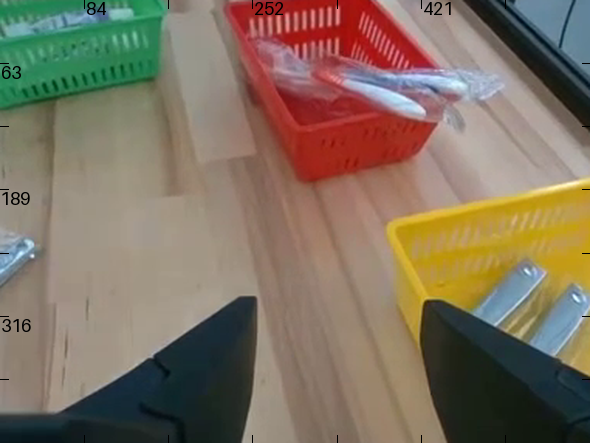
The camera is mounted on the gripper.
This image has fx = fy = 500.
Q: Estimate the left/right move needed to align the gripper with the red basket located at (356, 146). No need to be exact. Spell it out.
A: two centimetres to the right
